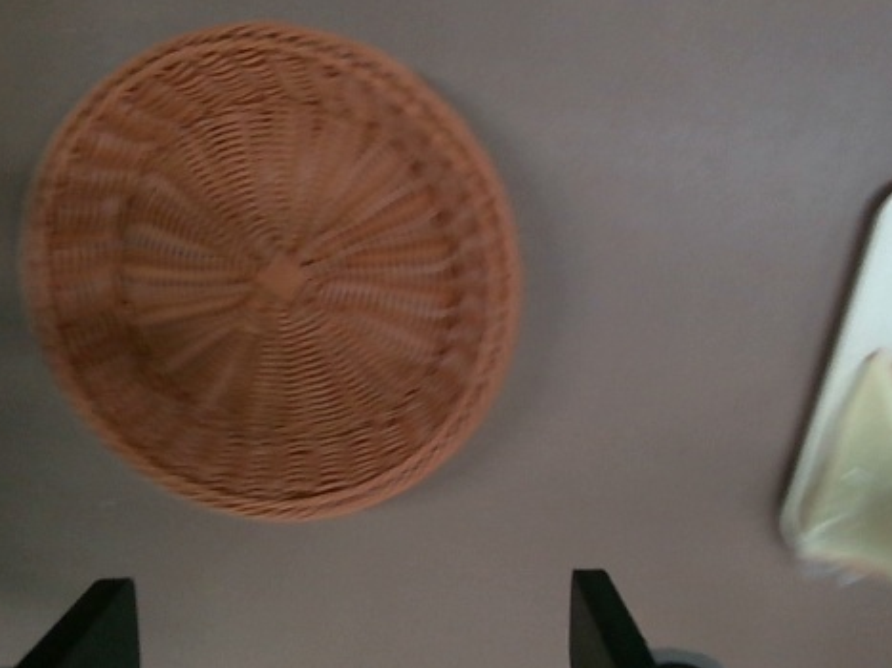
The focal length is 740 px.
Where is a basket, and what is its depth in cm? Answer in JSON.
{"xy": [274, 277], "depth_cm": 46.9}
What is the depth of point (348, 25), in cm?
44.8
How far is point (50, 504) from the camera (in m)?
0.526
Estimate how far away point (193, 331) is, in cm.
48.1
